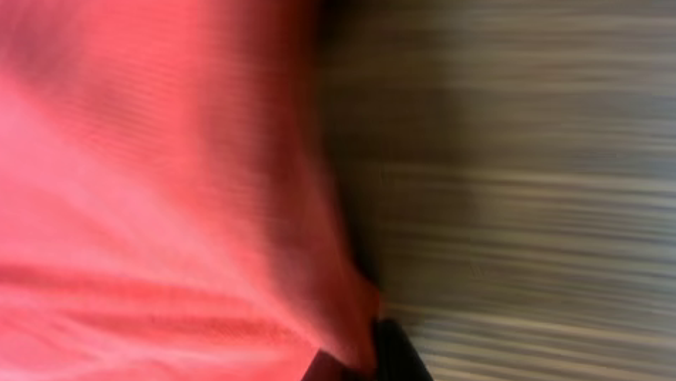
What's the camera-distance offset of the point at (257, 326) beyond the point at (507, 29)? About 5.1cm
Which sits in front relative to the camera, the point at (179, 57) or the point at (166, 340)? The point at (179, 57)
Which is further into the scene, the point at (432, 290) or the point at (110, 357)? The point at (110, 357)
